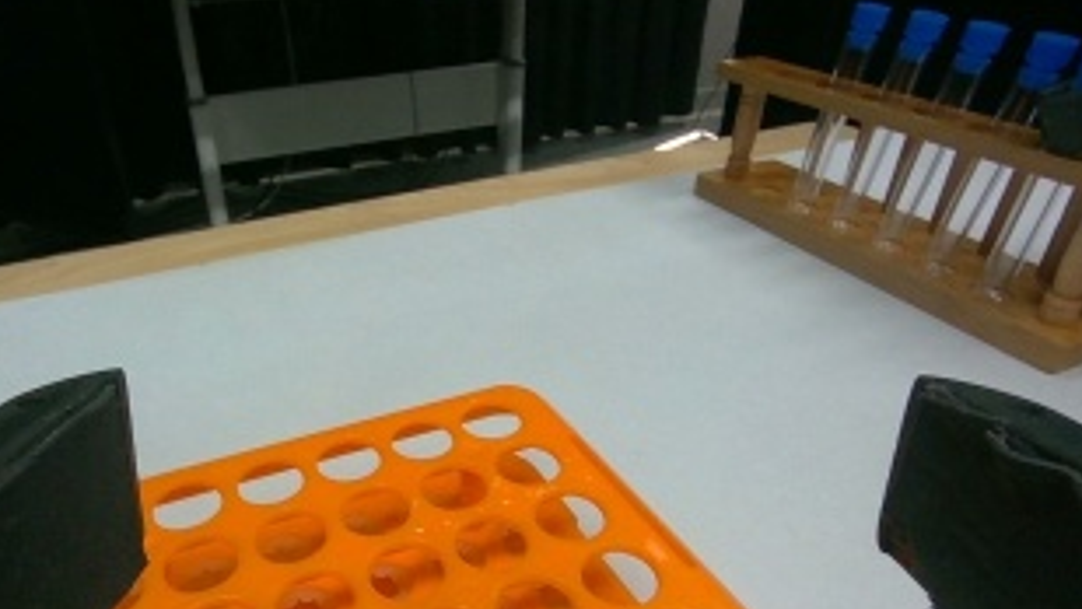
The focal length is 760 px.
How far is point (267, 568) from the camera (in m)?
0.182
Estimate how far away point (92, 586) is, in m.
0.078
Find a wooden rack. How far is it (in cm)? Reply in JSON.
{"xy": [1059, 323], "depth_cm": 33.8}
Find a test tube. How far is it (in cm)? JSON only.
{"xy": [866, 19], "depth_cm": 39.1}
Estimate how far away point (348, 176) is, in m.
2.270
